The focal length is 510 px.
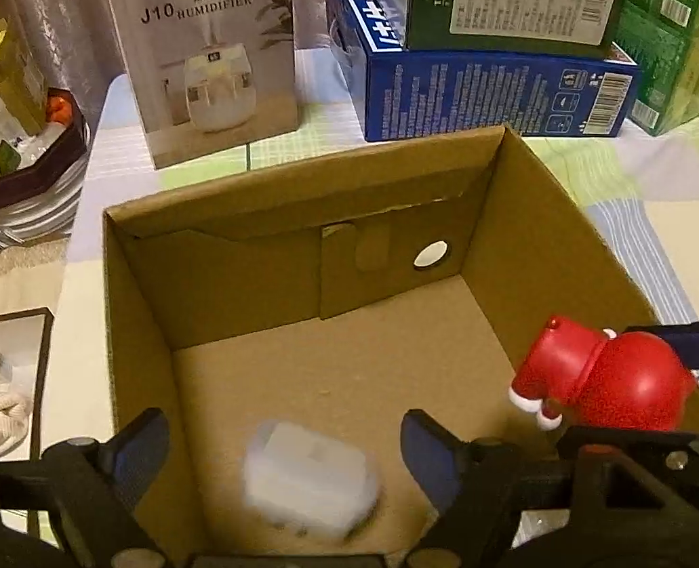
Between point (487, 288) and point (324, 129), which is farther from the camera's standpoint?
point (324, 129)

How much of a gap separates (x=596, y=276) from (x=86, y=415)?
0.981ft

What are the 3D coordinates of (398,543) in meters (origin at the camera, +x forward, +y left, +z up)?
(0.247, -0.030, -0.140)

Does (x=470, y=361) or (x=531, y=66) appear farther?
(x=531, y=66)

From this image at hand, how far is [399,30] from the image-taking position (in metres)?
0.37

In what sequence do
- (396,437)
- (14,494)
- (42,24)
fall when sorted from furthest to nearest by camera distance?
(42,24) > (396,437) > (14,494)

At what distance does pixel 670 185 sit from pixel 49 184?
0.96m

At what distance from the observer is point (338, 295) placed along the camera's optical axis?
313 millimetres

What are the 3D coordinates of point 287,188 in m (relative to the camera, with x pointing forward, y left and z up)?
(0.230, 0.028, 0.044)

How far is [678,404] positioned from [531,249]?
0.14 m

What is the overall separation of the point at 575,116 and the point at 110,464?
49.0 cm

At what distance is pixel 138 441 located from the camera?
0.353ft

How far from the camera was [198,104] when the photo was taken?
0.38 metres

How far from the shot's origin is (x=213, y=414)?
0.933 feet

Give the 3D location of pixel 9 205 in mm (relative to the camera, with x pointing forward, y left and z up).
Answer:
(774, 623, 152)

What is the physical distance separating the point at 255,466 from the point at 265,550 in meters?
0.06

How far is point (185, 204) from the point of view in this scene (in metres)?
0.22

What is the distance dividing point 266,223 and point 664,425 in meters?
0.19

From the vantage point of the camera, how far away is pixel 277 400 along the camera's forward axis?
0.29 meters

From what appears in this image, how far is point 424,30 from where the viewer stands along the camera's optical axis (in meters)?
0.36

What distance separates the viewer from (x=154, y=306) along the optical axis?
26.4cm

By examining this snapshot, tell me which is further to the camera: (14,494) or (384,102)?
(384,102)

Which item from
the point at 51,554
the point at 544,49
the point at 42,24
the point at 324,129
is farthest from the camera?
the point at 42,24
